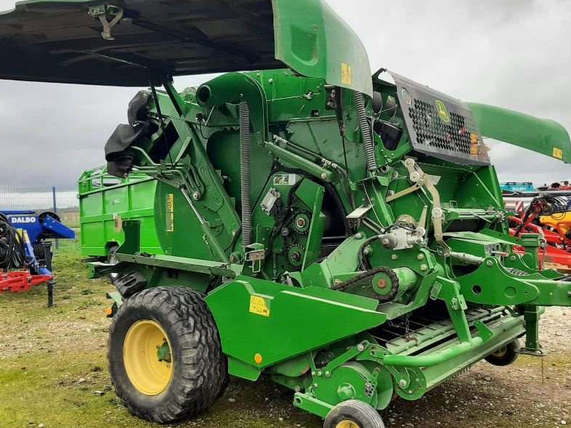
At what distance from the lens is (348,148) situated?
442 cm

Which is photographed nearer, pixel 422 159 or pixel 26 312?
pixel 422 159

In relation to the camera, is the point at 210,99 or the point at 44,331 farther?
the point at 44,331

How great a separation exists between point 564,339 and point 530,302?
12.5 ft

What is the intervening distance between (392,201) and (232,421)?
7.04 feet

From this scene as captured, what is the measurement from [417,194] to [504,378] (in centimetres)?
246

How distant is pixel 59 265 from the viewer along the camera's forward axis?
13.9 metres

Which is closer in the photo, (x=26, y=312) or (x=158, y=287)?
(x=158, y=287)

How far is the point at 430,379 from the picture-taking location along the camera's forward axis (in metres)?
3.49

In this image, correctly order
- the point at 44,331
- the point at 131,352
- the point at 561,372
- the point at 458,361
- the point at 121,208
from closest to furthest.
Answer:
the point at 458,361 < the point at 131,352 < the point at 561,372 < the point at 44,331 < the point at 121,208

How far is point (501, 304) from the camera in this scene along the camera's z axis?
3954 mm

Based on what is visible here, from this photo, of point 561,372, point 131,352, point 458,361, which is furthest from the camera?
point 561,372

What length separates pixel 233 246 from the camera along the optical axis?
4980 mm

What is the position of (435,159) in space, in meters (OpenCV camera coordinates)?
(1.30, -0.47, 4.85)

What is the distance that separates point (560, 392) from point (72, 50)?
5.37 metres

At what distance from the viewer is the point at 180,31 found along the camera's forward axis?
4.38 meters

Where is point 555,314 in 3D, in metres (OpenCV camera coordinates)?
(4.15, 1.54, 8.64)

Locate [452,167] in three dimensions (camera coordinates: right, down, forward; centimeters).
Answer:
(149, -42, 502)

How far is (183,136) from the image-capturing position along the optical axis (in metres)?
5.36

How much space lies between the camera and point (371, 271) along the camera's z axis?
3762mm

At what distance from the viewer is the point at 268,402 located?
4.77 metres

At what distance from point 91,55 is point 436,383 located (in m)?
3.99

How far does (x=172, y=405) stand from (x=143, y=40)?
295 centimetres
